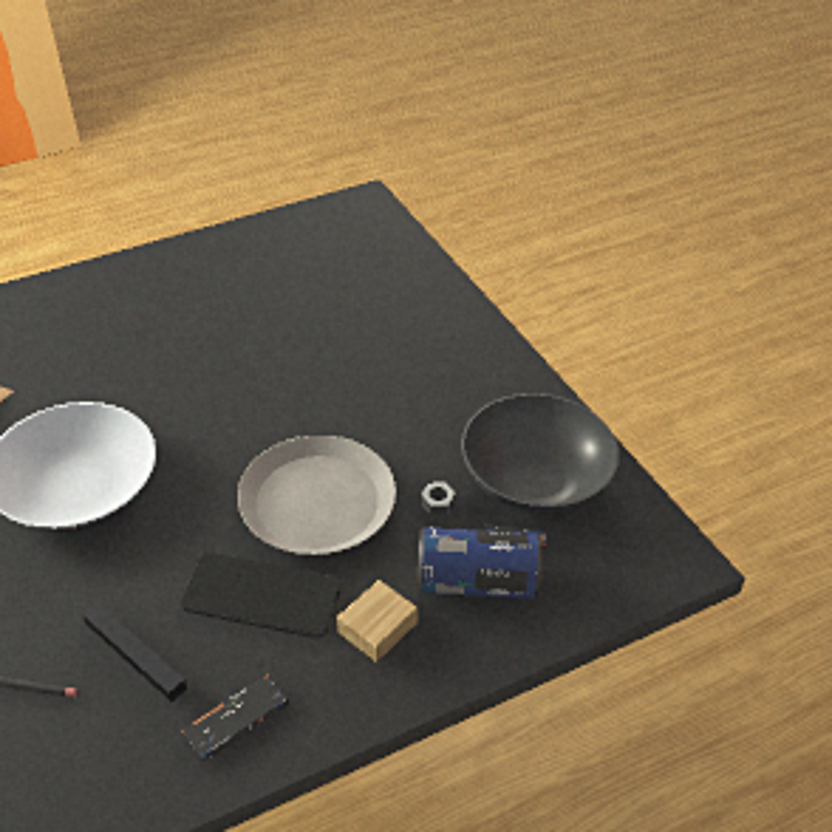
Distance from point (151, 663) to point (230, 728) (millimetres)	105
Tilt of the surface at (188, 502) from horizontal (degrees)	0
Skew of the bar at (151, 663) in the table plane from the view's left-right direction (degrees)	40
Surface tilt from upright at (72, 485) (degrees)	90
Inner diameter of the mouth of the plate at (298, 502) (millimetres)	171
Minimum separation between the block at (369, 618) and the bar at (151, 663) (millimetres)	157
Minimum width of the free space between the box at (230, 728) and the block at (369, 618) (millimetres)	85
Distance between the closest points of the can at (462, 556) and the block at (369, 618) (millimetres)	19
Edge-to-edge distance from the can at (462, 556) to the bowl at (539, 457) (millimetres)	36
